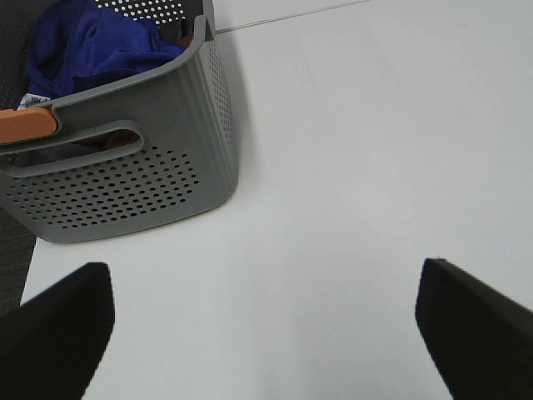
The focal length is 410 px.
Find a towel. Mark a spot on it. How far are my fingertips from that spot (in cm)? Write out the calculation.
Where the fingertips would meet: pixel (264, 289), depth ≈ 12.1 cm
Towel: pixel (88, 46), depth ≈ 53.4 cm
Ahead = object depth − fingertip depth = 53.4 − 12.1 = 41.3 cm
Right of the fingertips ≈ -22.7 cm
Down from the fingertips ≈ -20.6 cm
Straight-line distance = √(ahead² + right² + down²) = √(41.3² + (-22.7)² + (-20.6)²) = 51.4 cm
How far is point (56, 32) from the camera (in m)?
0.560
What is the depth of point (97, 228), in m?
0.430
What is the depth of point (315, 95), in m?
0.552
